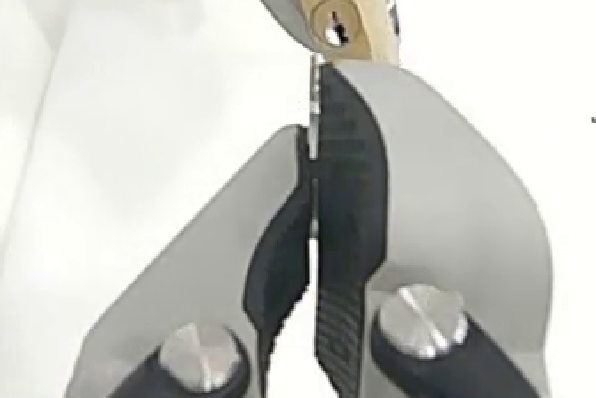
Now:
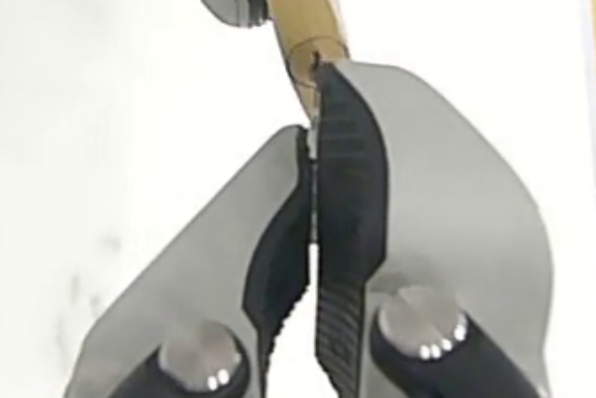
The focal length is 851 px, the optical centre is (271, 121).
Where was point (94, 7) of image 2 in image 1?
[212, 115]
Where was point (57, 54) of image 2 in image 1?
[180, 150]
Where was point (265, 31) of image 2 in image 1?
hidden
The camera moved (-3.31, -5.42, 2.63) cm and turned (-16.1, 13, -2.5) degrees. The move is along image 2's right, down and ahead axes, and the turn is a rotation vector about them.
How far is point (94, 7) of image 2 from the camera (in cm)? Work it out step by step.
Match in image 1: (212, 115)
Lens distortion: small
Corrected for the turn = (212, 115) rotated by (16.1, -13, 2.5) degrees = (9, -145)
Disparity in y = -145 - 7 = -152 px
Pixels from centre = -145 - 121 = -266 px
Depth = (focal length · move down - pixels from centre · move ahead) / disparity = (851 · (-5.42) - (-266) · 2.63) / (-152) = (-4612.42 - (-699.58)) / (-152) = -3912.84 / (-152) = 25.7 cm
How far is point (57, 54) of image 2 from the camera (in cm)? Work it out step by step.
Match in image 1: (180, 150)
Lens distortion: small
Corrected for the turn = (180, 150) rotated by (16.1, -13, 2.5) degrees = (-27, -109)
Disparity in y = -109 - 54 = -163 px
Pixels from centre = -109 - 121 = -230 px
Depth = (focal length · move down - pixels from centre · move ahead) / disparity = (851 · (-5.42) - (-230) · 2.63) / (-163) = (-4612.42 - (-604.9)) / (-163) = -4007.52 / (-163) = 24.6 cm
